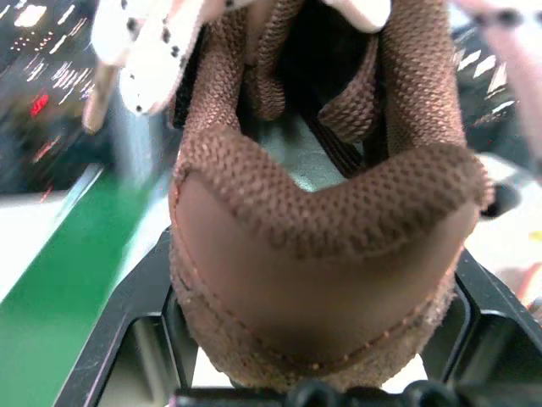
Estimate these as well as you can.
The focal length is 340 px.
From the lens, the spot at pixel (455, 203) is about 5.0 cm away.
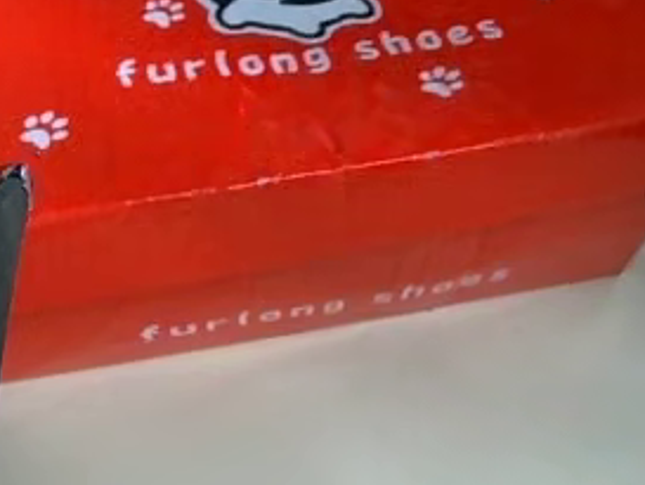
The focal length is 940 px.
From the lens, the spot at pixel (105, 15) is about 23.1 cm away.
